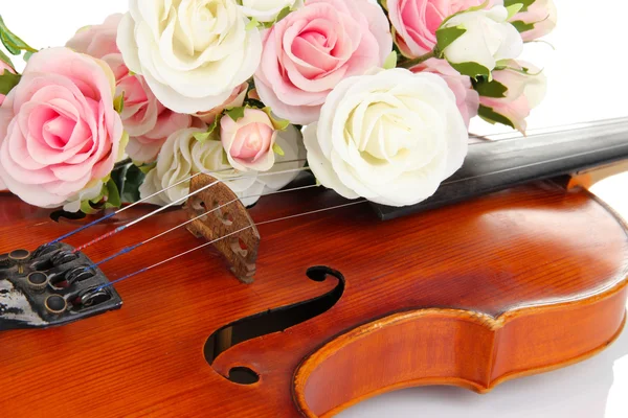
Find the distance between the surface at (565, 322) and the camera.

20.3 inches

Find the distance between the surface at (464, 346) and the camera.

19.7 inches

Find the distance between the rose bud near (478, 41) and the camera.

18.4 inches

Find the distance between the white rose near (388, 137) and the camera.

18.5 inches

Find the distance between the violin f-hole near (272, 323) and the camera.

19.1 inches

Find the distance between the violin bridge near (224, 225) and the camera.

19.3 inches

